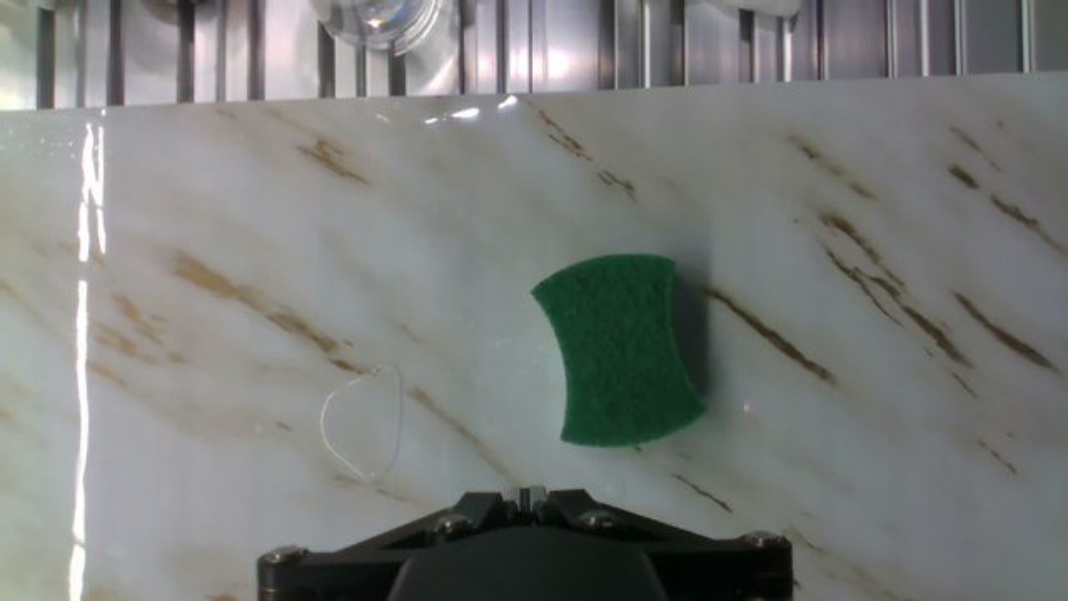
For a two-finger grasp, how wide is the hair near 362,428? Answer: 45 millimeters
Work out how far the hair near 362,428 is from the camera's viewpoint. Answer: 423 millimeters
